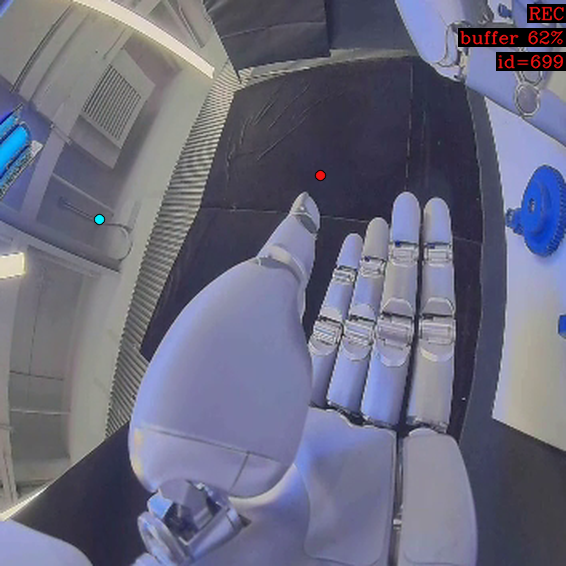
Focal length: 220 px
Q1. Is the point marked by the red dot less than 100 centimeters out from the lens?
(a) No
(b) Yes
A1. b

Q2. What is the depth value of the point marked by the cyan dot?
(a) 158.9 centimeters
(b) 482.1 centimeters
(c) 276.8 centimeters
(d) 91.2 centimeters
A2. a

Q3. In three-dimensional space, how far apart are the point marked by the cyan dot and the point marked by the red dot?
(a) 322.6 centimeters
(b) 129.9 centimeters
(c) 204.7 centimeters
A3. c

